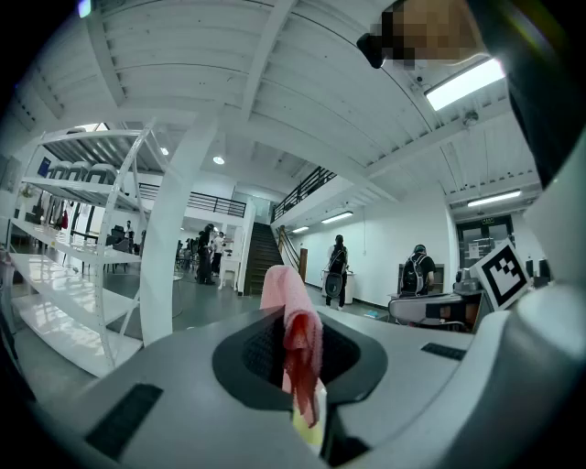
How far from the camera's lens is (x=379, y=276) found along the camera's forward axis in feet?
9.278

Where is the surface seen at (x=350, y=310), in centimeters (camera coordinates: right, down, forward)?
(115.4, 155.4, 257.9)

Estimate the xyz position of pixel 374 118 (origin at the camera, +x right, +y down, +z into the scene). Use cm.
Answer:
(96.3, -143.1, 124.5)

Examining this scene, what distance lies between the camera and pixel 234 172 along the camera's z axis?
572.2 cm

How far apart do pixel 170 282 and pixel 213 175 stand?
625.0cm

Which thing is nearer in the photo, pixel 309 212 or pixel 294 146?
pixel 294 146

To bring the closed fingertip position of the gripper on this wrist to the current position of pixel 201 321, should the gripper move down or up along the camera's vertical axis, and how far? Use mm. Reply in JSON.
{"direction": "down", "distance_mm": 1058}

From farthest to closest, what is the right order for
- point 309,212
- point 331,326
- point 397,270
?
1. point 309,212
2. point 397,270
3. point 331,326

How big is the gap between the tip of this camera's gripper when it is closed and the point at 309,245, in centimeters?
524.4

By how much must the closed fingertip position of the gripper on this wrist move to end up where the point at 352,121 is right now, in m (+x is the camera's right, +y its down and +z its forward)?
(0.707, -1.491, 1.258)

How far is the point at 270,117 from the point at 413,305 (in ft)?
6.975

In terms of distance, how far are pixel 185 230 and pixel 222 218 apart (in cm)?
164.7

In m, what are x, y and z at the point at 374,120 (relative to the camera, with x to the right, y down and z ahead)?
(0.986, -1.427, 1.268)

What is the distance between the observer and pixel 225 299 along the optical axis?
7.939 ft

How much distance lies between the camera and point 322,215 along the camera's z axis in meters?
4.489

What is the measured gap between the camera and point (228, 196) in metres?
5.911

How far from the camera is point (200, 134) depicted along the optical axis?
1100 millimetres

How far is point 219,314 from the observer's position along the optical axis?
5.727 feet

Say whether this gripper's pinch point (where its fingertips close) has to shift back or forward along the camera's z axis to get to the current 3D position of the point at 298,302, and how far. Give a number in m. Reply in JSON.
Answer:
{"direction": "back", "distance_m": 0.020}

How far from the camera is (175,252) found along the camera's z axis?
1.050 metres

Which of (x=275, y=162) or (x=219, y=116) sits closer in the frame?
(x=219, y=116)

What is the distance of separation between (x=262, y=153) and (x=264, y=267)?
14.505 ft

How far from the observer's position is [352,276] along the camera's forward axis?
3.257 meters

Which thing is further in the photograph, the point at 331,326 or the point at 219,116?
the point at 219,116

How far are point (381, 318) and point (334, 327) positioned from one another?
2.907 m

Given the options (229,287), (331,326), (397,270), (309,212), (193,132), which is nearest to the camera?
(331,326)

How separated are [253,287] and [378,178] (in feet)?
11.798
